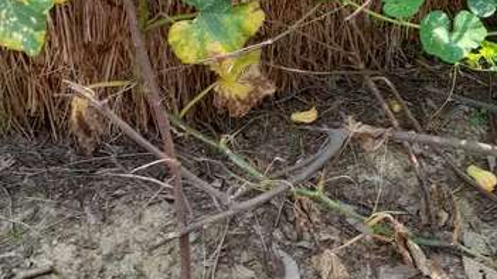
I'd like to know the width of the leaf with brown spot at pixel (241, 84). 0.1 m
What's the depth of the leaf with brown spot at pixel (241, 84) in this frame? 2.1 m
